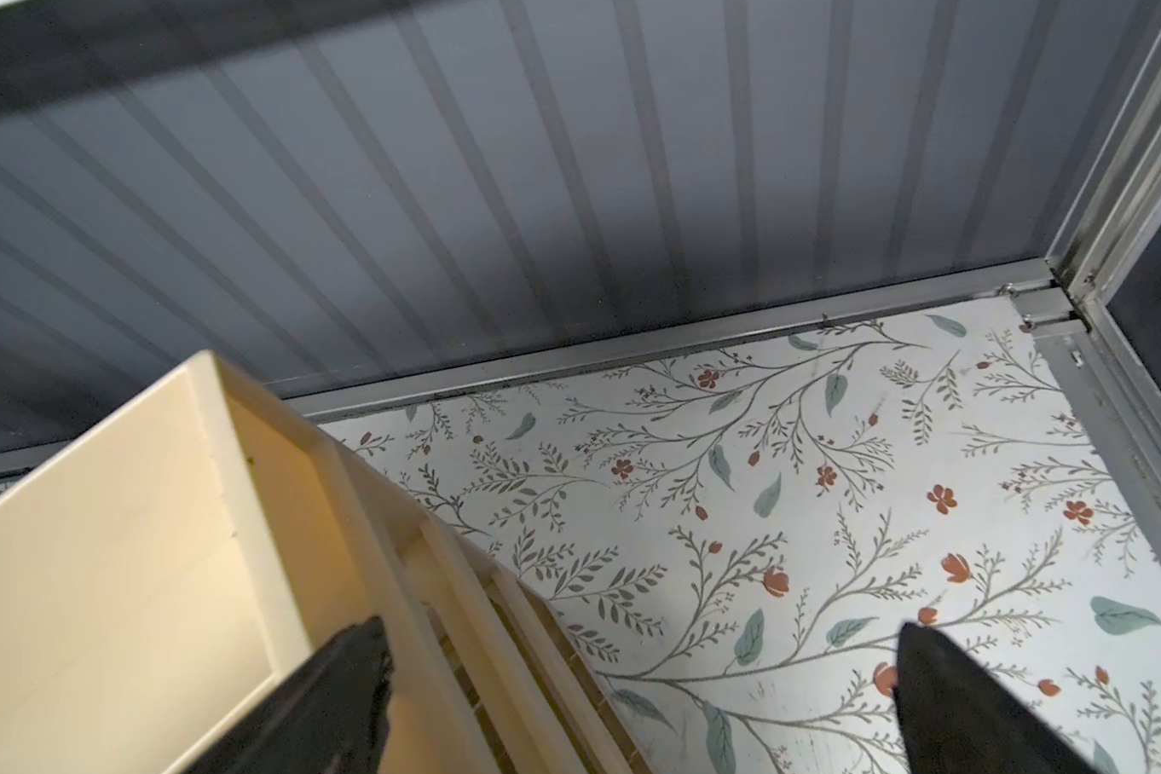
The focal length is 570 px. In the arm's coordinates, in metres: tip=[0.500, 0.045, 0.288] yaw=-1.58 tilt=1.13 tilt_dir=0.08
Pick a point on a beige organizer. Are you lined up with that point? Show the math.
Beige organizer: pixel (140, 589)
Where the gripper would land if it went straight down: (740, 763)
Error right in the picture ≈ -0.165 m
Error up in the picture ≈ 0.029 m
Picture right, in the arm's axes = (cos(yaw), sin(yaw)) = (cos(-1.58), sin(-1.58)) = (-0.009, -1.000)
Picture up, in the arm's axes = (-sin(yaw), cos(yaw)) = (1.000, -0.009)
Move = error right * picture right + error up * picture up = -0.165 * (-0.009, -1.000) + 0.029 * (1.000, -0.009) = (0.030, 0.165) m
New position = tip + move = (0.500, 0.045) + (0.030, 0.165) = (0.530, 0.210) m
Length of the move = sqrt(0.030^2 + 0.165^2) = 0.168 m
Lined up (within 0.02 m)? 0.168 >= 0.02, so no
